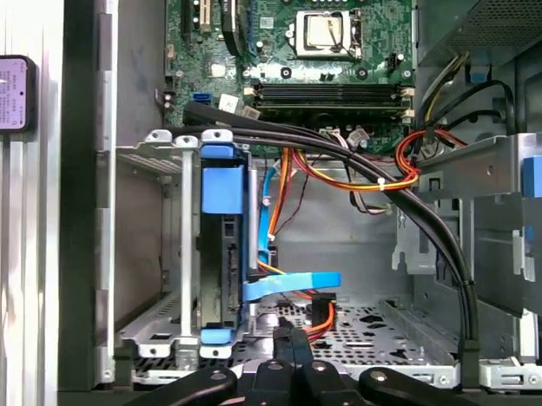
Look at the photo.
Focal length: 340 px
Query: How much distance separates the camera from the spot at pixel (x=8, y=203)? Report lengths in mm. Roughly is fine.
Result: roughly 355 millimetres
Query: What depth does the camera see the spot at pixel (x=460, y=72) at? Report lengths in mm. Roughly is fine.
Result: roughly 343 millimetres
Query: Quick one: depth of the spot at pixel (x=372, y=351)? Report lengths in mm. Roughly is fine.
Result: roughly 227 millimetres
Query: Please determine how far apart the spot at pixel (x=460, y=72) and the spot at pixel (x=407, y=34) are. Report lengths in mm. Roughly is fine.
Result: roughly 66 millimetres
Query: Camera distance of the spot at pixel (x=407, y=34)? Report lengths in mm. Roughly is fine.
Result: roughly 339 millimetres
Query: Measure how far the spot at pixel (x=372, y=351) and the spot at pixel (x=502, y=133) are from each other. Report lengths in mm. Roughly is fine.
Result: roughly 263 millimetres
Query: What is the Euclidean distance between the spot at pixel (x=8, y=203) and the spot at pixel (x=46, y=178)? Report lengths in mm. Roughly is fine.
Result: roughly 48 millimetres
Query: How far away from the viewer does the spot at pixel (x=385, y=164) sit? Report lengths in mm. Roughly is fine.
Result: roughly 342 millimetres
